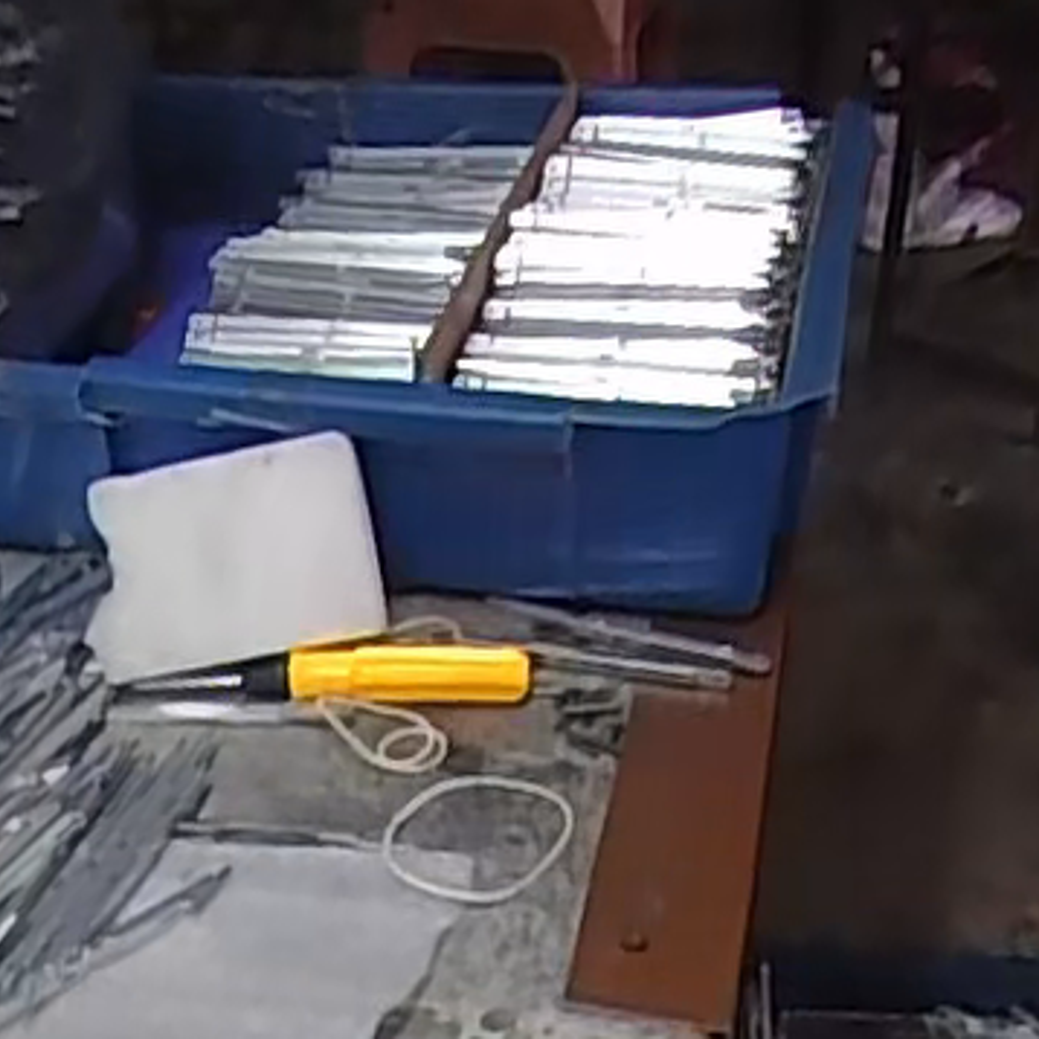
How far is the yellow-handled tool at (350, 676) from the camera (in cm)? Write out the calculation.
Opposite edges: (120, 687), (533, 687)
Real size across the view ≈ 12.1 cm
Size in pixels = 533 - 120 = 413 px
Focal length ≈ 1760 px
Distance = focal length * real size / size in pixels = 1760 * 12.1 / 413 = 51.6 cm
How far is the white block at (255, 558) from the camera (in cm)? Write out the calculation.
Opposite edges: (87, 628), (381, 568)
Real size across the view ≈ 8.9 cm
Size in pixels = sqrt((381 - 87)^2 + (628 - 568)^2) = 300 px
Distance = focal length * real size / size in pixels = 1760 * 8.9 / 300 = 52.2 cm
